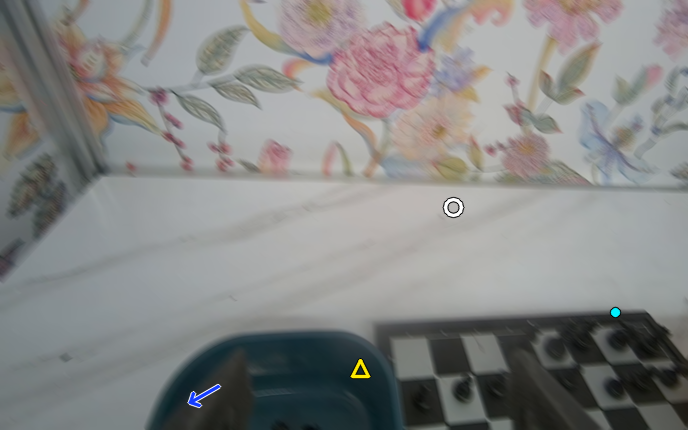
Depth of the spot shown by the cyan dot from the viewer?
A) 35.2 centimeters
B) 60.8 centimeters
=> A)
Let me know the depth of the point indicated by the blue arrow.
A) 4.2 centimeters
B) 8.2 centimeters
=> B)
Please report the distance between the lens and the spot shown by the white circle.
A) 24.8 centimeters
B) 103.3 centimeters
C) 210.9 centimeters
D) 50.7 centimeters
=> D)
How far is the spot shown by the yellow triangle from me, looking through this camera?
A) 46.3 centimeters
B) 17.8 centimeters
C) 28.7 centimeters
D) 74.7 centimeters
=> C)
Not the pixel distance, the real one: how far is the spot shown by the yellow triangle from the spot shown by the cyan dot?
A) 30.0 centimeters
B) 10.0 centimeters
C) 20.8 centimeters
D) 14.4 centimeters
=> A)
